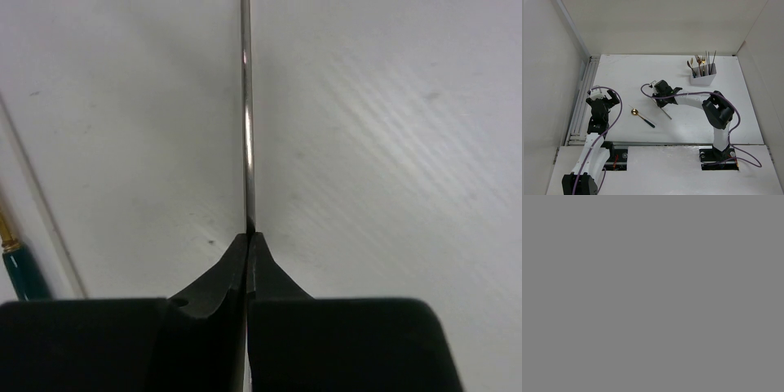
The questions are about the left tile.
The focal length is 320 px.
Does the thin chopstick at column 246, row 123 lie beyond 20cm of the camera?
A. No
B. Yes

A

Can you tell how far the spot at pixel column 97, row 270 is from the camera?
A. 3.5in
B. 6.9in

B

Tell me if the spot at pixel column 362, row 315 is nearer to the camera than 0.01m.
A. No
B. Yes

A

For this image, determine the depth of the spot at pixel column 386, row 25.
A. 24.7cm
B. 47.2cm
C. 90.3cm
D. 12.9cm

D

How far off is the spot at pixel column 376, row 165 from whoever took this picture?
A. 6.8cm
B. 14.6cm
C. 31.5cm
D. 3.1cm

B

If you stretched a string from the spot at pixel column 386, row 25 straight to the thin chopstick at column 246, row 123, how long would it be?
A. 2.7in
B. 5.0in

A

